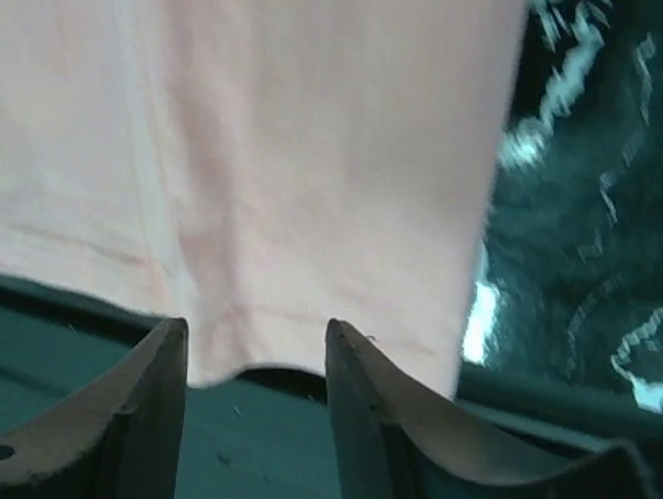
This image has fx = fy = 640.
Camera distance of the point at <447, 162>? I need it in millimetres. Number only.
179

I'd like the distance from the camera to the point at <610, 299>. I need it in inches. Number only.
7.5

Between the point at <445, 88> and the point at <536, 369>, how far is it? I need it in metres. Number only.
0.100

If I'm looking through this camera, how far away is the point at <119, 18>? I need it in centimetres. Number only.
17.9

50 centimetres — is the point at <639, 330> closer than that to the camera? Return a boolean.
True

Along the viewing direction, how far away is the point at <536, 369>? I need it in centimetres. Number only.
21.3

